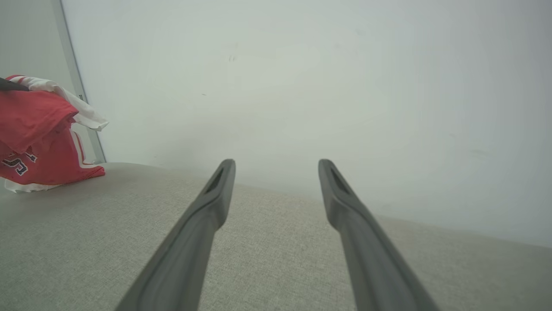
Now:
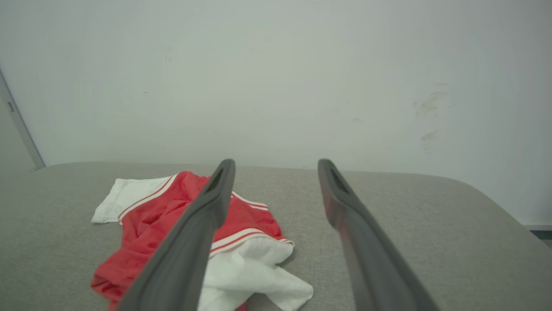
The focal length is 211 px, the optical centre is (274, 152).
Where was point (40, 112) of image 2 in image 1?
[107, 107]
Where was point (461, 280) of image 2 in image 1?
out of view
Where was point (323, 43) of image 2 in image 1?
[444, 38]
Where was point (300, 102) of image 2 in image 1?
[395, 119]
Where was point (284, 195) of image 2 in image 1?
hidden
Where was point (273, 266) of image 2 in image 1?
out of view
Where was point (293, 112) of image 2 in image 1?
[382, 132]
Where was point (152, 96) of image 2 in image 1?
[211, 99]
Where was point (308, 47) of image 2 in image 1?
[419, 44]
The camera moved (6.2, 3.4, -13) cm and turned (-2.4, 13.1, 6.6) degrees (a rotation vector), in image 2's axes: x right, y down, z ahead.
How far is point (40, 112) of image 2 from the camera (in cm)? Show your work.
In image 1: (107, 107)
Lens distortion: too large to triangulate
Depth by eye: about 75.7 cm
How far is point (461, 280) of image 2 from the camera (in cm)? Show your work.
In image 1: out of view, so can't triangulate
Depth by eye: about 22.0 cm
